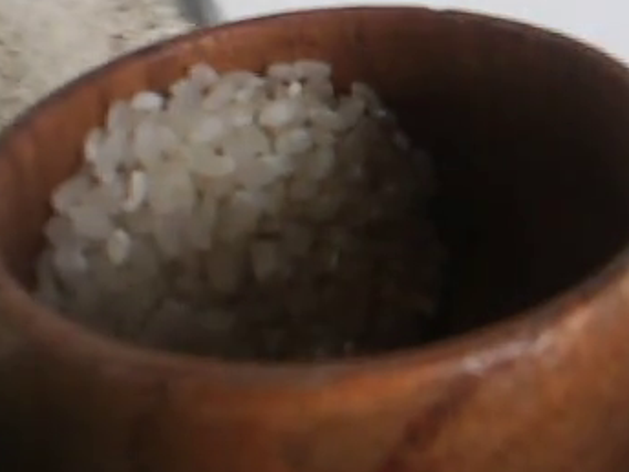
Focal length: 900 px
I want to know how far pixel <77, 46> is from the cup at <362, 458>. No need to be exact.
I'd say 8 inches.
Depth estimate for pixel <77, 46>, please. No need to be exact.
10 inches from the camera.
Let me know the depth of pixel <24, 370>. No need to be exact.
Roughly 3 inches.
